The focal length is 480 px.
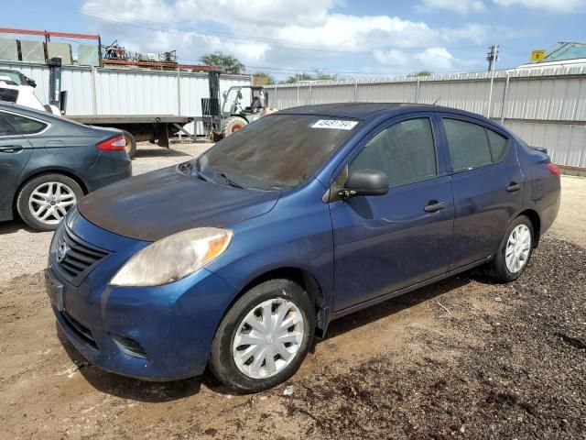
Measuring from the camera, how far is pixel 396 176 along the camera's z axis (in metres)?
3.40

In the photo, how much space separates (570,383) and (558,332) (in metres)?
0.77

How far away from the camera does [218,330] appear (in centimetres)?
255

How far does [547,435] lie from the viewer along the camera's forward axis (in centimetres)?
252

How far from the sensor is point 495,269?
445 cm

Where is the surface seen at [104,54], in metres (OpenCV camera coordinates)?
(-15.48, -13.60, 39.75)

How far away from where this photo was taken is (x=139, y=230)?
261cm

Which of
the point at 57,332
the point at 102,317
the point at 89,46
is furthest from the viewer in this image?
the point at 89,46

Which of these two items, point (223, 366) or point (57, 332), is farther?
point (57, 332)

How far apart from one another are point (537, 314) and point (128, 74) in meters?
18.7

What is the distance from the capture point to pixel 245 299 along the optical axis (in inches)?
102

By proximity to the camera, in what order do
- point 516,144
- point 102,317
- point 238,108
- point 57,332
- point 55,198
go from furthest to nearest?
1. point 238,108
2. point 55,198
3. point 516,144
4. point 57,332
5. point 102,317

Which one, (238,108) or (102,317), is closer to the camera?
(102,317)

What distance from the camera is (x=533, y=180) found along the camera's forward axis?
14.5ft

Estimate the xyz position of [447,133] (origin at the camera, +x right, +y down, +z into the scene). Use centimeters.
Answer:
(122, -69, 383)

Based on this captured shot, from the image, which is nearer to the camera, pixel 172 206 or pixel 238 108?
pixel 172 206

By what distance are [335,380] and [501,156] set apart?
256cm

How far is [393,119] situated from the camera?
347cm

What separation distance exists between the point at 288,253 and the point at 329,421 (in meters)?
0.92

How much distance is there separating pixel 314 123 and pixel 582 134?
439 inches

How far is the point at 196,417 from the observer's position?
2.60 meters

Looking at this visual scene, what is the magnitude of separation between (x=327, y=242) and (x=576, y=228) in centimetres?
559

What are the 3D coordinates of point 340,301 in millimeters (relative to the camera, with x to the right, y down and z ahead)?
(301, 518, 3086)
